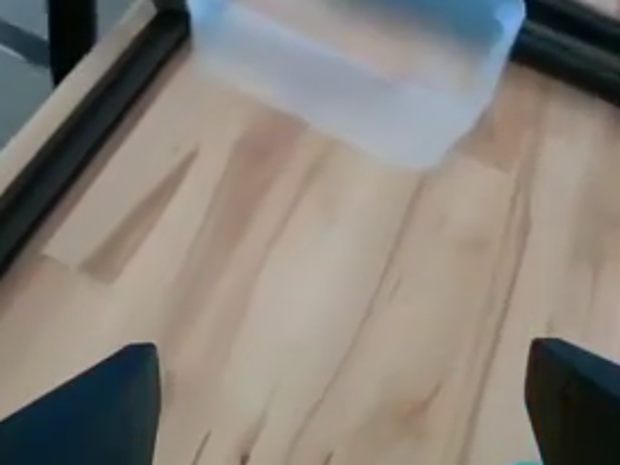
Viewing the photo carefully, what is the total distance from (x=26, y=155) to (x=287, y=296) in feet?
0.52

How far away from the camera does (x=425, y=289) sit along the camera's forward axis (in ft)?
1.36

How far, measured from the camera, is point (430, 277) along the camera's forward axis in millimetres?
419

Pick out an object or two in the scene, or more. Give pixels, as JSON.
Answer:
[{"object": "clear tray", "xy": [359, 28]}]

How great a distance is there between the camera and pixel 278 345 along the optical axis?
1.229 feet

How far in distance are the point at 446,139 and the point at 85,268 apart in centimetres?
21.7

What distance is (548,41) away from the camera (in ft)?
1.77

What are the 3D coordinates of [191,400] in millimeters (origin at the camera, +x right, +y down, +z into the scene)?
(-57, 80, 348)

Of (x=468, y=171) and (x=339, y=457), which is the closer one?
(x=339, y=457)

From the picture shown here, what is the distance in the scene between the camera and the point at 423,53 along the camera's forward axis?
0.52 m

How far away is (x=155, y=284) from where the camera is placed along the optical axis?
377 mm

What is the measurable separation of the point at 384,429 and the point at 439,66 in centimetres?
26.6

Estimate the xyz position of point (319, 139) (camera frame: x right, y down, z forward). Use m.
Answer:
(0.005, -0.057, 0.459)

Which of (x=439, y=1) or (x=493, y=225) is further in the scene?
(x=439, y=1)

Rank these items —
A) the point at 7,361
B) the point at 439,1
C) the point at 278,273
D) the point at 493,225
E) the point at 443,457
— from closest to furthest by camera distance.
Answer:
the point at 7,361 < the point at 443,457 < the point at 278,273 < the point at 493,225 < the point at 439,1

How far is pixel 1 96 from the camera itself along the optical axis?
1482 mm

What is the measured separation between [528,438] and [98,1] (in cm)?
37.1

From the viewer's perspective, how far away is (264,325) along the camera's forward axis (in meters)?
0.38
